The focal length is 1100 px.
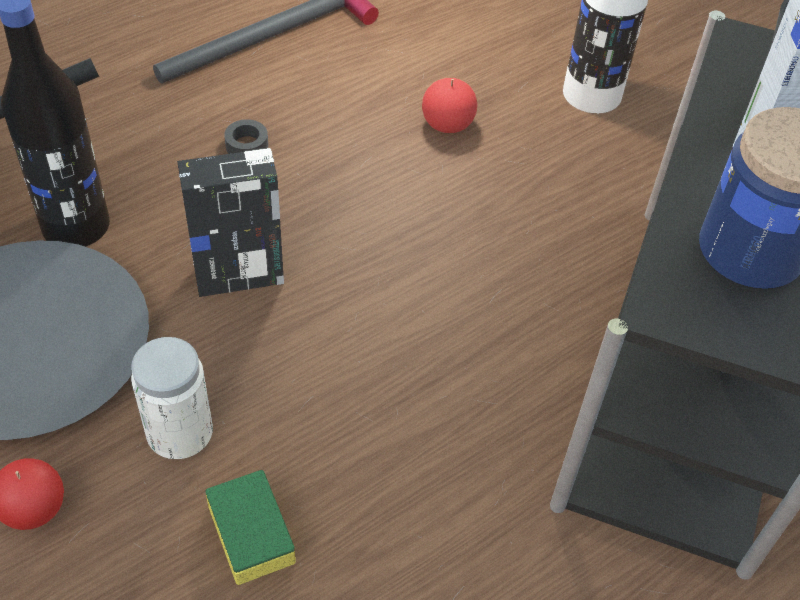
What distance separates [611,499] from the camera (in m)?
1.037

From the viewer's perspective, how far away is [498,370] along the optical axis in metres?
1.139

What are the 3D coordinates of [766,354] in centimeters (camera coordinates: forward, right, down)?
(81.0, 27.1, 4.0)

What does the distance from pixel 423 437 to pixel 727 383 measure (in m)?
0.299

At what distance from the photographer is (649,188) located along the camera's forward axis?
1312 millimetres

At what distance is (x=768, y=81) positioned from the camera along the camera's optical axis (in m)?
0.869

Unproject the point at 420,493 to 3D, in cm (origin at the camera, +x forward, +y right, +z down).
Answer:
(104.7, 2.0, 18.5)

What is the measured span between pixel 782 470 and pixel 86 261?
735 mm

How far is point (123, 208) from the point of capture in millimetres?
1255

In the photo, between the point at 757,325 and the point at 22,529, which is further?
the point at 22,529

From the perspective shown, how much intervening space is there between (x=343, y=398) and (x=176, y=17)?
0.647 m

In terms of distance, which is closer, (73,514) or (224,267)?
(73,514)

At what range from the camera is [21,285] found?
3.849 feet

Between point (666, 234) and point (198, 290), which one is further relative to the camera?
point (198, 290)

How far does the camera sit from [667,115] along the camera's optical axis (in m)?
1.394

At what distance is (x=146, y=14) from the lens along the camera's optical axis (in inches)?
57.95

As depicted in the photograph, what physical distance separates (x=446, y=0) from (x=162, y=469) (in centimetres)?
80.0
